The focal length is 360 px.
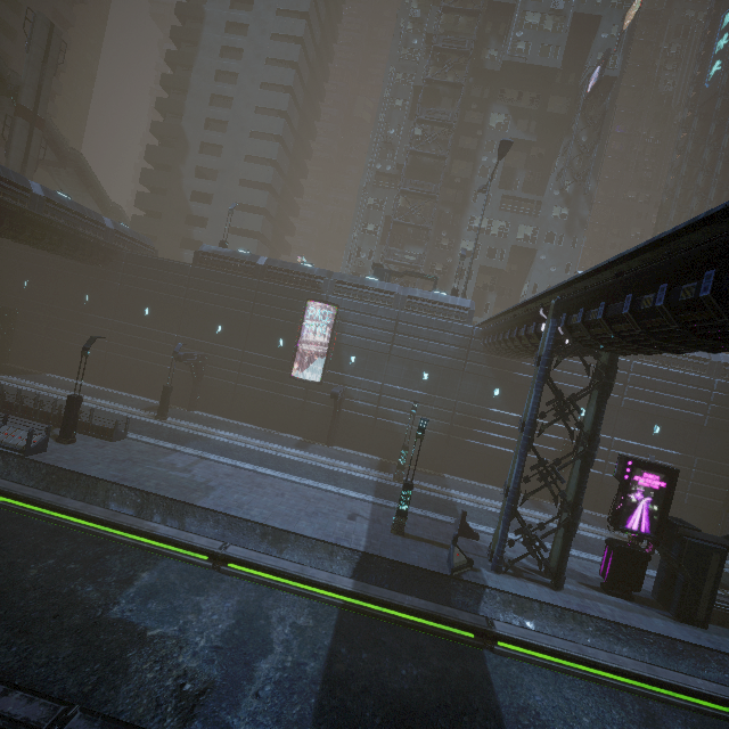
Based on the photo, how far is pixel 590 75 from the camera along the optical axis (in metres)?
38.2

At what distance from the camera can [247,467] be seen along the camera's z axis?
21.0 meters

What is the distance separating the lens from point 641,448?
1088 inches

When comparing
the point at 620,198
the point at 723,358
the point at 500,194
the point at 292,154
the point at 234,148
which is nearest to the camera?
the point at 723,358

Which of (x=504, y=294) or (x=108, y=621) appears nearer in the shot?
(x=108, y=621)

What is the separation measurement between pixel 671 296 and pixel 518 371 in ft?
66.9

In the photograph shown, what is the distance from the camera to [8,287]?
3262cm

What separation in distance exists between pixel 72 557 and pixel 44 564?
2.36 ft

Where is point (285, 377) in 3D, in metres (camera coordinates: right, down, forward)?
(-6.55, 1.08, 30.14)

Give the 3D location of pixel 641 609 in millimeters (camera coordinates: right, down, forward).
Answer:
(11682, 10338, 15352)

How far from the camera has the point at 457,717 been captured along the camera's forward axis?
32.3 feet

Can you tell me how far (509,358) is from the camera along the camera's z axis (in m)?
27.8

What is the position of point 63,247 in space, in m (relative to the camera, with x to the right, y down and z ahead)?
(-22.16, -8.59, 26.81)

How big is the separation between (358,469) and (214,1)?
58740 mm

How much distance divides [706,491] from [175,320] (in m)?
43.9

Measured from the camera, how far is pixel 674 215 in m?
50.1

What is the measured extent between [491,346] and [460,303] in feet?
16.5

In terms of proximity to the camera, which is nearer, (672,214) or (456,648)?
(456,648)

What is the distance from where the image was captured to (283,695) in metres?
9.34

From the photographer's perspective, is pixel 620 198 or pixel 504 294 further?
pixel 620 198

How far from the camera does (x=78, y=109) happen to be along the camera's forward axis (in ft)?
238

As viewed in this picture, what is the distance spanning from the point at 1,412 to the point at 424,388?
26904 millimetres

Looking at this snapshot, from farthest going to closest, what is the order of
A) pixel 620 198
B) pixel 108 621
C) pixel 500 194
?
pixel 620 198
pixel 500 194
pixel 108 621
